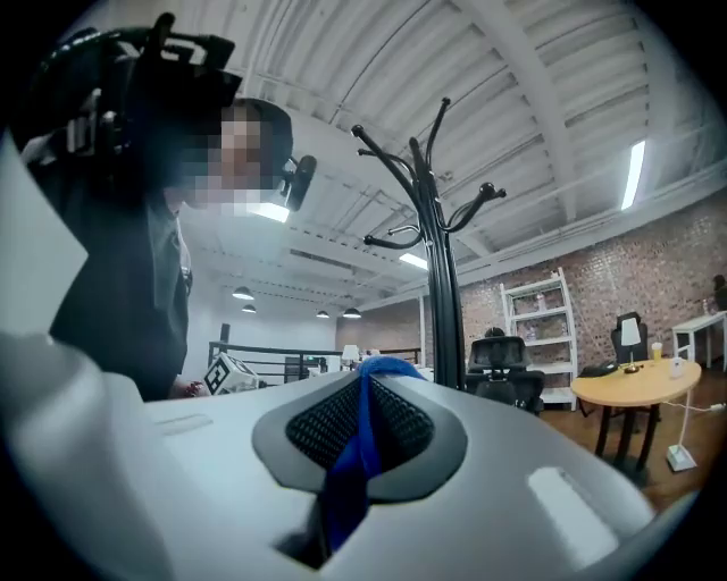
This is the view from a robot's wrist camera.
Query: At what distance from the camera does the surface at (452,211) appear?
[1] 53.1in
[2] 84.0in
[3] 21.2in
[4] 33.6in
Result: [2] 84.0in
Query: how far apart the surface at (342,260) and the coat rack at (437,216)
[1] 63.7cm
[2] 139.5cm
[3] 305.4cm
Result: [3] 305.4cm
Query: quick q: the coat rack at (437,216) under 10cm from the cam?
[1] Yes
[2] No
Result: [2] No
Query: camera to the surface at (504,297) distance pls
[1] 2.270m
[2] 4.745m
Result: [1] 2.270m
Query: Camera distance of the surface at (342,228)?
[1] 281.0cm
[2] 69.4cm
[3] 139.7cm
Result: [1] 281.0cm
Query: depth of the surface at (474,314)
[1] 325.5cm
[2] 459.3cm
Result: [1] 325.5cm
